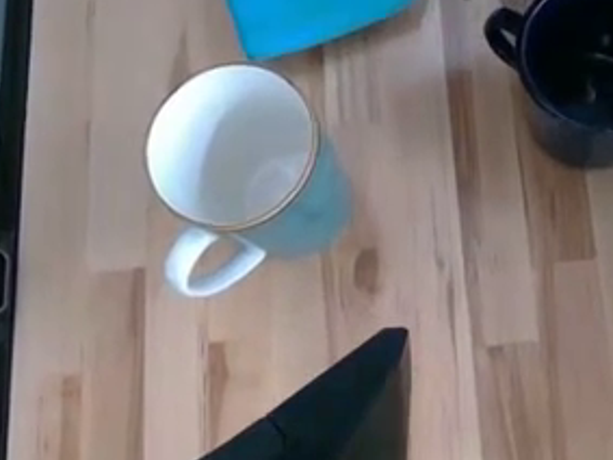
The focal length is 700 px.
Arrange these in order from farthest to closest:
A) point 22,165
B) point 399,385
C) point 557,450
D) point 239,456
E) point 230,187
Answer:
point 22,165
point 230,187
point 557,450
point 399,385
point 239,456

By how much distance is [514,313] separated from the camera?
0.445 metres

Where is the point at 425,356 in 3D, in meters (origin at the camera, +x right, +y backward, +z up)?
(0.079, -0.456, -0.084)

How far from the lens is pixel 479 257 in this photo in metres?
0.461

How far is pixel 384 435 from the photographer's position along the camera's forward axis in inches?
3.36

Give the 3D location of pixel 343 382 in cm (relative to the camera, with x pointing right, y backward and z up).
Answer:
(0.5, -8.5, -1.8)

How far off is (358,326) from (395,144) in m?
0.131

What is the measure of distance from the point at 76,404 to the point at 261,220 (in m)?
0.218

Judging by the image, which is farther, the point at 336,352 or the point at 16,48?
the point at 16,48

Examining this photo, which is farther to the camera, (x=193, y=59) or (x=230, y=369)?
(x=193, y=59)

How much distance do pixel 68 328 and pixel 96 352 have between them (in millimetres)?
28

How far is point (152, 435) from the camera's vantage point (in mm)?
496

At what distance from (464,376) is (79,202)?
30.6cm

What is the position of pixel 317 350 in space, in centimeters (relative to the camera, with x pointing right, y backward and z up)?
(0.9, -47.8, -8.0)

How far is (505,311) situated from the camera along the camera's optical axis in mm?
447

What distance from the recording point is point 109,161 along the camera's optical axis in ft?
1.833

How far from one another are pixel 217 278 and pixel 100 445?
0.149 metres

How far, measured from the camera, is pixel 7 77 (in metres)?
0.600

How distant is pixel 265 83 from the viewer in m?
0.403

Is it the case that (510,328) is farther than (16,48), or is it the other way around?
(16,48)

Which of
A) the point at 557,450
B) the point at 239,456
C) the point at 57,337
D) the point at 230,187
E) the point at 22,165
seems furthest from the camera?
the point at 22,165

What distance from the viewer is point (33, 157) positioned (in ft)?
1.894

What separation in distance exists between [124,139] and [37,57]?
0.106m
